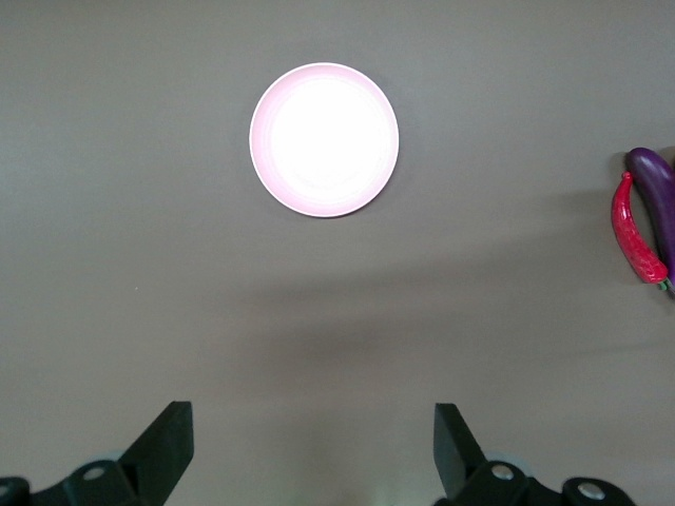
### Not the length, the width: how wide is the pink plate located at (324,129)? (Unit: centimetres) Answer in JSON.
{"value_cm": 19.8}

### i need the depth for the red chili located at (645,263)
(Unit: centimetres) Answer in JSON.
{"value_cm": 54.6}

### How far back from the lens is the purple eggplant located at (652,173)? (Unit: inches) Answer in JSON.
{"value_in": 20.7}

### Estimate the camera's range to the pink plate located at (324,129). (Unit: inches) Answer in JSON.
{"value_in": 21.7}

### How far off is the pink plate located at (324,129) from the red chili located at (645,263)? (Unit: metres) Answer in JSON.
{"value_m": 0.470}

